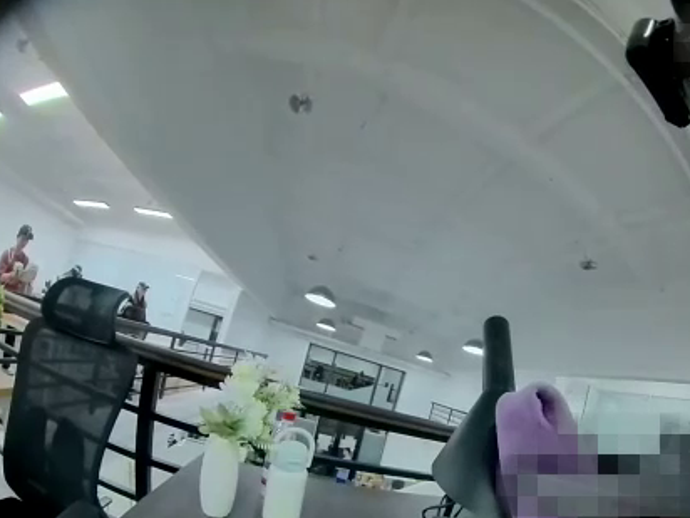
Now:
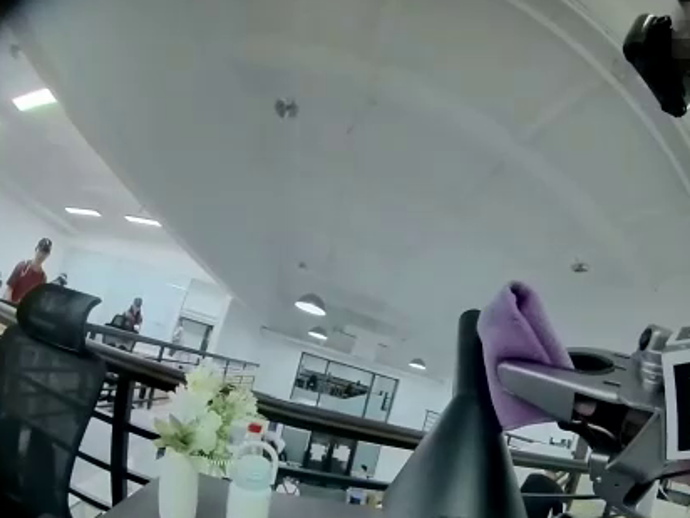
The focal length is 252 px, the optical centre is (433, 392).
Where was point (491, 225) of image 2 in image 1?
[501, 221]
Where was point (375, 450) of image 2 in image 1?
[382, 438]
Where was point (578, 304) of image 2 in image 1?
[585, 301]
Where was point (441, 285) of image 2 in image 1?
[449, 279]
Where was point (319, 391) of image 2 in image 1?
[325, 382]
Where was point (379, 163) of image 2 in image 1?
[391, 158]
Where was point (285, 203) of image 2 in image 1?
[296, 196]
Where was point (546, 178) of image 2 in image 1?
[557, 177]
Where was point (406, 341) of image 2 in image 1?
[413, 333]
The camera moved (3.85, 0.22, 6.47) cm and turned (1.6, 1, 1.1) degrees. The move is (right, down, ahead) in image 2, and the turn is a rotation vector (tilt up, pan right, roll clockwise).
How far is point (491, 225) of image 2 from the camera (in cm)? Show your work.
In image 1: (501, 221)
Lens distortion: too large to triangulate
Depth by eye ≈ 286.8 cm
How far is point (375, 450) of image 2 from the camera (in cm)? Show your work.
In image 1: (382, 438)
Lens distortion: small
With the camera's turn undone = (382, 438) rotated by (-1.6, -1, -1.1) degrees = (378, 447)
Shift in x = 378 - 375 = 3 px, too small to triangulate
Depth by eye ≈ 800.0 cm
